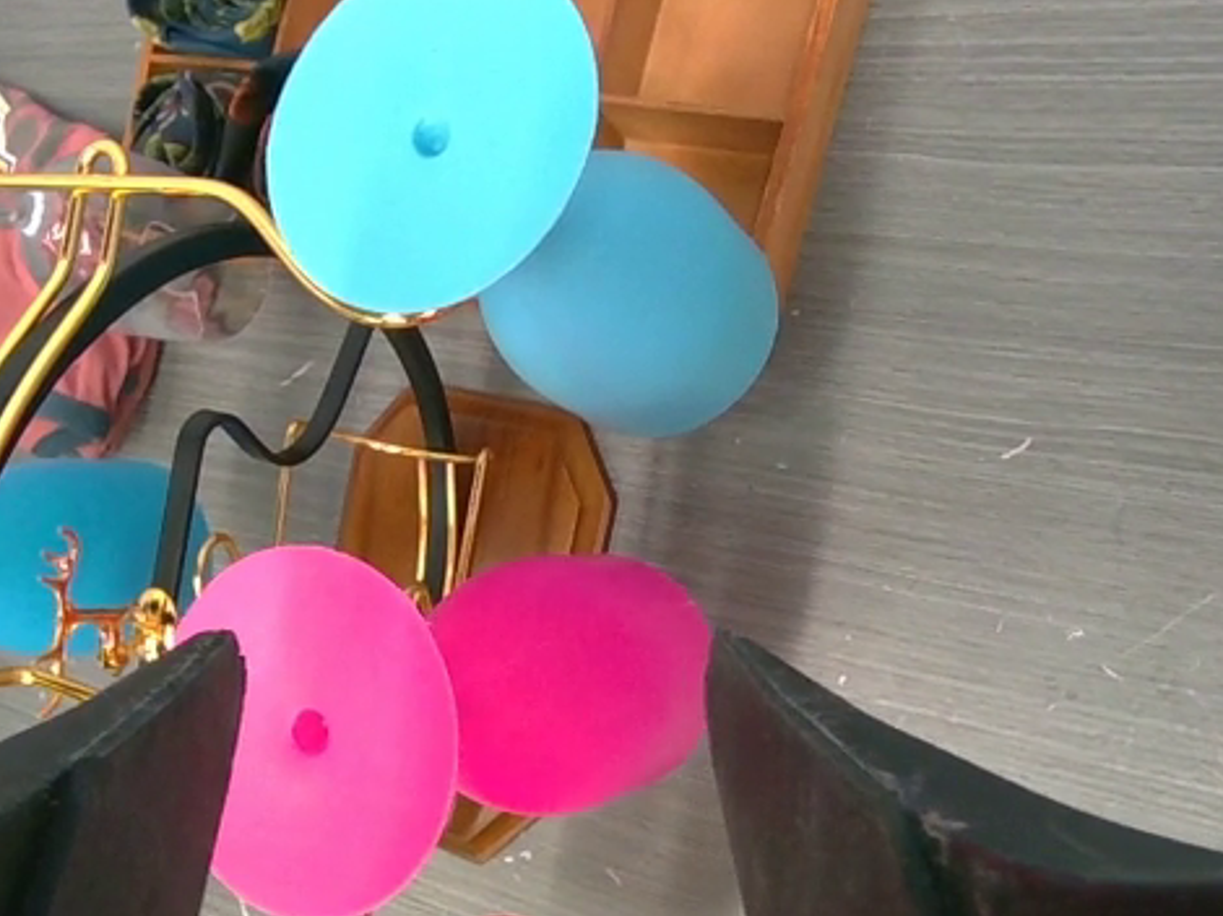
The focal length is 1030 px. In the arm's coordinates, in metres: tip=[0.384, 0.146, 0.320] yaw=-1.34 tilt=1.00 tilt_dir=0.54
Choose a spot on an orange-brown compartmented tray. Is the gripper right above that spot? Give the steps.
Orange-brown compartmented tray: pixel (722, 1)
Where the gripper would land: (803, 613)
Error right in the picture ≈ -0.026 m
Error up in the picture ≈ 0.263 m
Picture right, in the arm's axes = (cos(yaw), sin(yaw)) = (cos(-1.34), sin(-1.34)) = (0.229, -0.973)
Picture up, in the arm's axes = (-sin(yaw), cos(yaw)) = (0.973, 0.229)
Move = error right × picture right + error up × picture up = -0.026 × (0.229, -0.973) + 0.263 × (0.973, 0.229) = (0.250, 0.086) m
Target = tip + move = (0.384, 0.146) + (0.250, 0.086) = (0.634, 0.232) m
Distance to move = √(0.250² + 0.086²) = 0.264 m
Lined up (within 0.02 m)? 0.264 ≥ 0.02, so no
